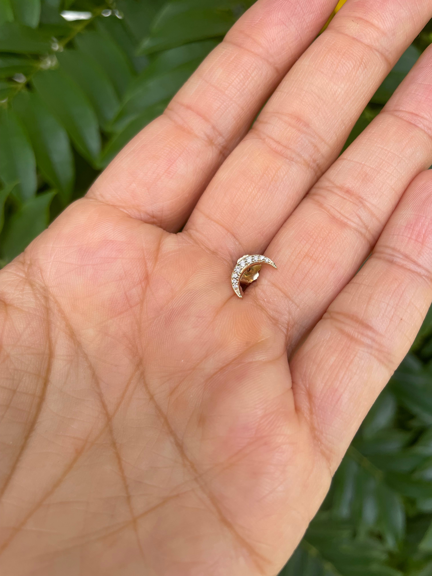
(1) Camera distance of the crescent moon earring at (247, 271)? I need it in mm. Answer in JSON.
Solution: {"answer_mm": 132}
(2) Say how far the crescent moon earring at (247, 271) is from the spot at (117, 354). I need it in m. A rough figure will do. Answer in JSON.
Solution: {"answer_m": 0.04}
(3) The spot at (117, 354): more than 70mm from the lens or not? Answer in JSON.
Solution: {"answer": true}
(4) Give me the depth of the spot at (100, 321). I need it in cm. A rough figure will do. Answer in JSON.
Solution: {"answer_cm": 13}
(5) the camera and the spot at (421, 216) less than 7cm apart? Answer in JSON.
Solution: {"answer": false}
